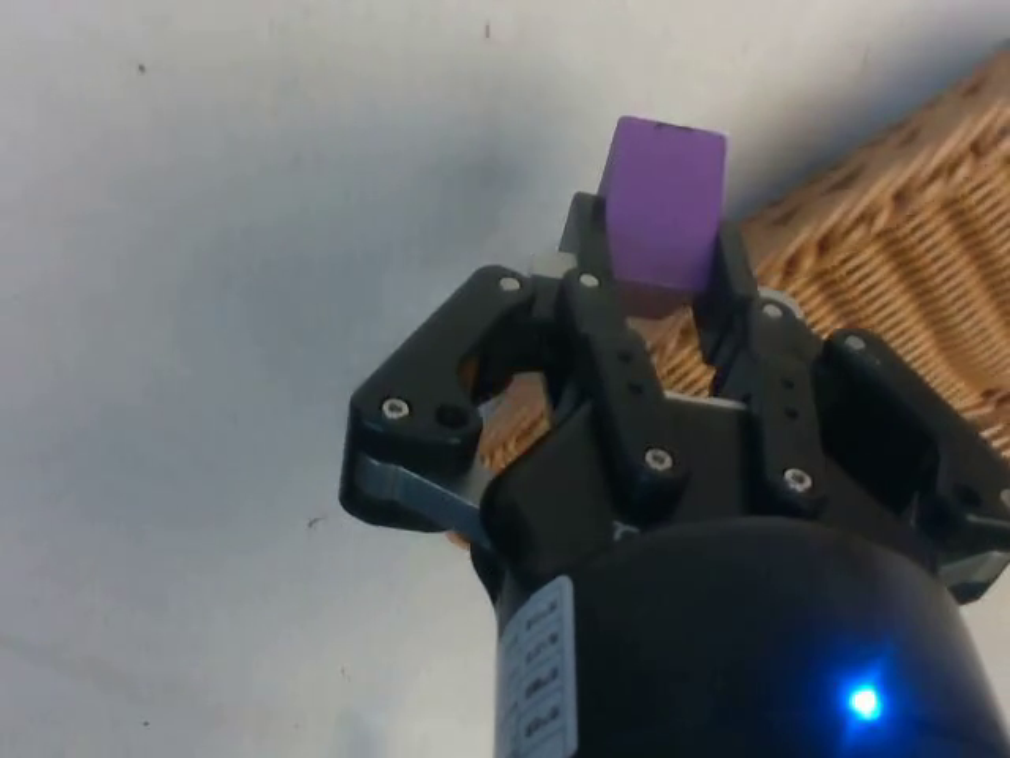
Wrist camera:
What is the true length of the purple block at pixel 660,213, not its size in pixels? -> Best guess, 1.6 inches.
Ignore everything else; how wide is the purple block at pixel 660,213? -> About 1.0 inches across.
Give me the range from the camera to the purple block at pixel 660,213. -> I'd estimate 8.7 inches.
